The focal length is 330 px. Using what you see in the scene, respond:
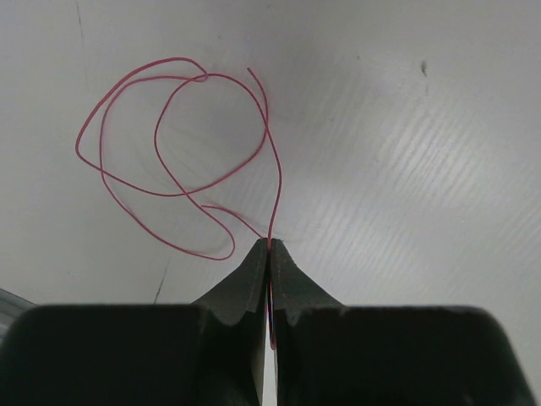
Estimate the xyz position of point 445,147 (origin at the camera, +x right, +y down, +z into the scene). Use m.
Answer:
(0.091, -0.032, 0.173)

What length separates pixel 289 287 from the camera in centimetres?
9.0

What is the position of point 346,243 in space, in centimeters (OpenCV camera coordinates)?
(4.5, 2.1, 20.3)

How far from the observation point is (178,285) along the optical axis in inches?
9.28

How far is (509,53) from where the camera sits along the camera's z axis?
154 millimetres

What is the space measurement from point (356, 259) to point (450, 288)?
2.37 inches

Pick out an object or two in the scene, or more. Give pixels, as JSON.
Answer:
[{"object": "thin red cable", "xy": [201, 78]}]

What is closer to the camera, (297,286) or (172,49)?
(297,286)

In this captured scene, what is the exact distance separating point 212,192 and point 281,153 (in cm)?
5.0

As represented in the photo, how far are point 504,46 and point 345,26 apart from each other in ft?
0.24

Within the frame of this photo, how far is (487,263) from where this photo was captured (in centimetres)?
19.3

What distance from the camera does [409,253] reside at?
0.20 metres

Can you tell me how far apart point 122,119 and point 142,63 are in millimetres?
36

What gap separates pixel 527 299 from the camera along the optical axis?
0.645ft

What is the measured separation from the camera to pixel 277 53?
0.558 feet

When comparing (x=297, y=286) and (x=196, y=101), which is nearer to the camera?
(x=297, y=286)

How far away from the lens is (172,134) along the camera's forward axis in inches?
7.68

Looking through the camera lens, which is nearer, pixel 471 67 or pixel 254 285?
pixel 254 285
